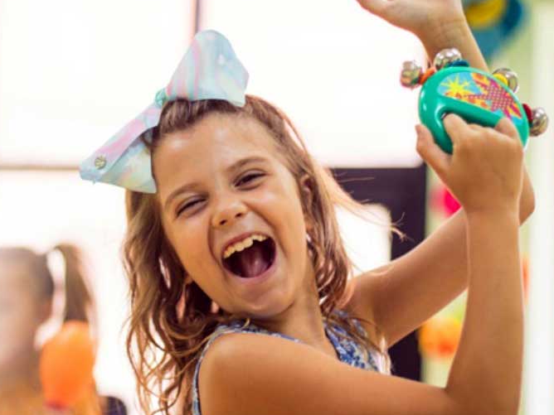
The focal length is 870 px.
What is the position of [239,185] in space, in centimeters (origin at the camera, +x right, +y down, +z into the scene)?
(-4, -2, 82)

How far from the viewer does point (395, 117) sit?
3.06 meters

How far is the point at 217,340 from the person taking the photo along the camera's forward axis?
0.78 meters

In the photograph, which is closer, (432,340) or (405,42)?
(432,340)

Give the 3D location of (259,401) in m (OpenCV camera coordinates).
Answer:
(-0.01, 0.16, 0.73)

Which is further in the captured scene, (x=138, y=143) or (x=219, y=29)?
(x=219, y=29)

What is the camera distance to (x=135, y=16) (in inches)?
127

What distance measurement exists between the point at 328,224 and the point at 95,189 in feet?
7.88

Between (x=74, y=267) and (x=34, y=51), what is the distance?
3.40 ft

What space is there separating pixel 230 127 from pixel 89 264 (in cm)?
197

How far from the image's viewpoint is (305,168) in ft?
3.13

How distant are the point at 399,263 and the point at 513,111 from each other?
28 cm

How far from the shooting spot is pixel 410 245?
2884 mm

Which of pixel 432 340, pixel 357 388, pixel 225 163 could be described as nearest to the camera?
pixel 357 388

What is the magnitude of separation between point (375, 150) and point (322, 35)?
46 cm

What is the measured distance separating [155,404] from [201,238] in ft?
6.36

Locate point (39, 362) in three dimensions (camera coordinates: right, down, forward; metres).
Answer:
(-0.73, 0.48, 2.66)

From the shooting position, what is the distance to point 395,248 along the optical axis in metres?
2.99

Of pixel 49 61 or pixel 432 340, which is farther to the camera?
pixel 49 61

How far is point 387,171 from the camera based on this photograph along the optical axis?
9.75ft

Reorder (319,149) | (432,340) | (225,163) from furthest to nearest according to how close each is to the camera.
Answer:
1. (319,149)
2. (432,340)
3. (225,163)

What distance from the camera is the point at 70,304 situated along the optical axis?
8.71ft

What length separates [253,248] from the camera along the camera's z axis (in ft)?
2.77
